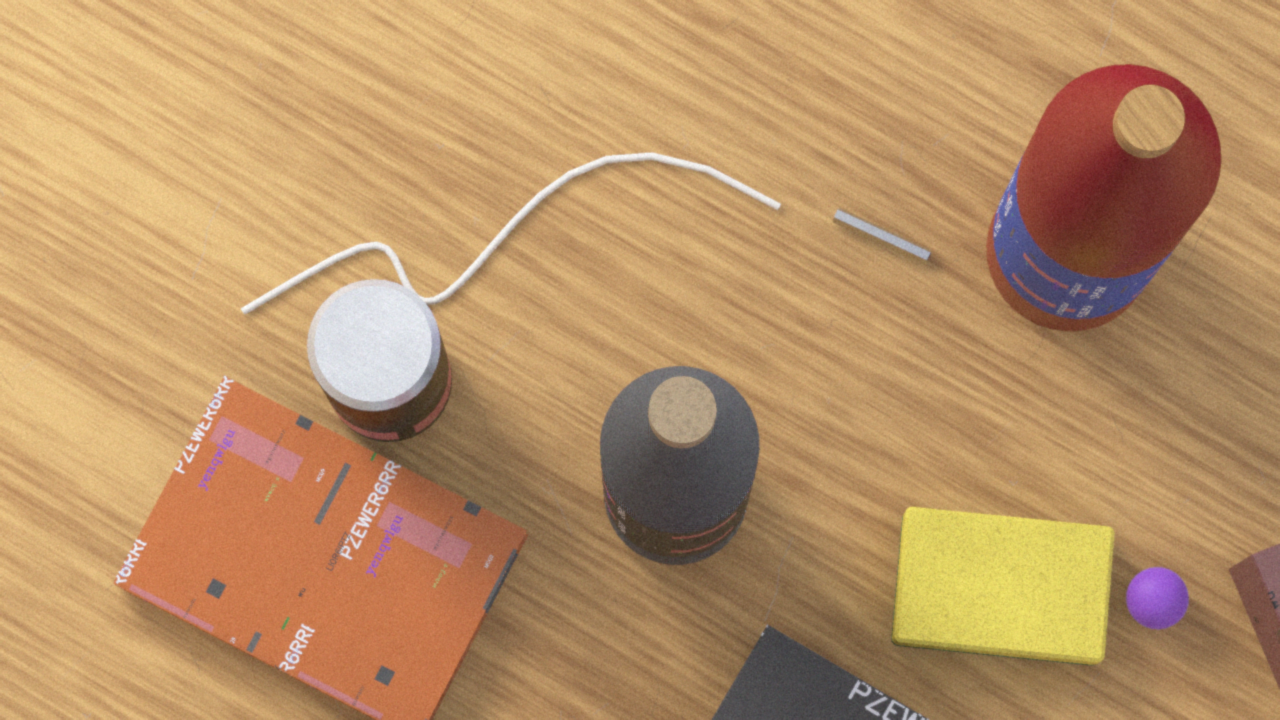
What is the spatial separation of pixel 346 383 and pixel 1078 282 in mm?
364

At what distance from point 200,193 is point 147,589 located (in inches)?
8.49

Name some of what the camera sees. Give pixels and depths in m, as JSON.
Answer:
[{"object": "ball", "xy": [1157, 598], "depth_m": 1.846}]

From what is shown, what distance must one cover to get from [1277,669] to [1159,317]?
19.6cm

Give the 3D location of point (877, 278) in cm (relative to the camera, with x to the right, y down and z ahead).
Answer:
(12.6, -4.3, 190.5)

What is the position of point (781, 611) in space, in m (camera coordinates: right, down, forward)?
(0.074, 0.131, 1.877)

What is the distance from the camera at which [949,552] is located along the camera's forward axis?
1855 mm

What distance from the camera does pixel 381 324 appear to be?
5.831 ft

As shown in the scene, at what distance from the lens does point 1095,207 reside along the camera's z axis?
165.4 centimetres

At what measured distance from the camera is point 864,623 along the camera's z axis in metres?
1.876

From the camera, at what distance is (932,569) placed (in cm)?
185.3

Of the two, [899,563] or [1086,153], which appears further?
[899,563]

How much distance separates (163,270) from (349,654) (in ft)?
0.758

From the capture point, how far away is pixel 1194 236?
1.909 m

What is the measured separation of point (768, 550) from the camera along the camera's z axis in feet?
6.175

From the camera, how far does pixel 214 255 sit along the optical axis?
190.7cm

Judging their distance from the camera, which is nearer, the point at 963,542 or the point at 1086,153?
the point at 1086,153
